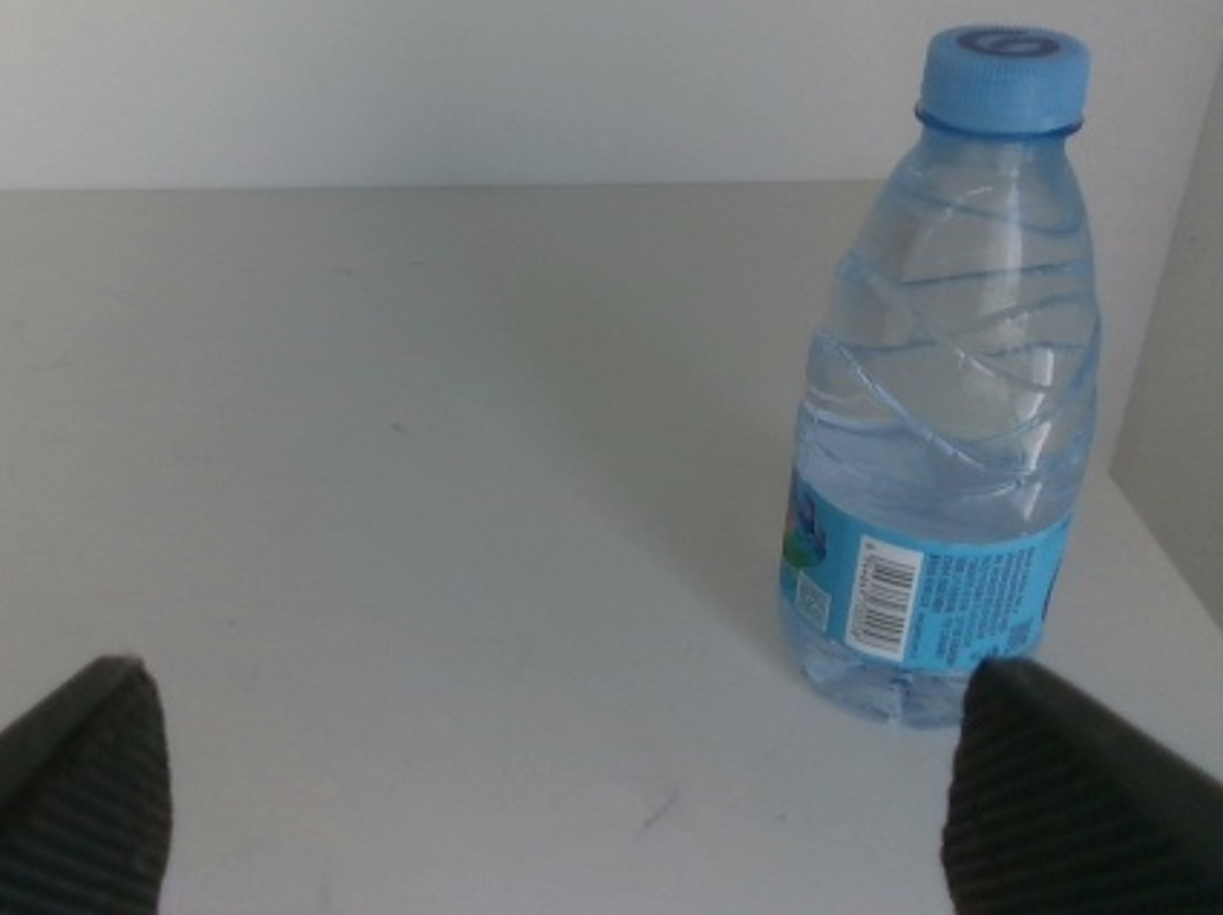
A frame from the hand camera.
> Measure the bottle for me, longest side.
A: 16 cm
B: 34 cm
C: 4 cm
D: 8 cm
A: 16 cm
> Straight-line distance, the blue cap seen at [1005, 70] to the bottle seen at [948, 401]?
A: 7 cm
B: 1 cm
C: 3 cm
A: 7 cm
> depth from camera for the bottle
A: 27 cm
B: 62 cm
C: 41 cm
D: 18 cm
A: 27 cm
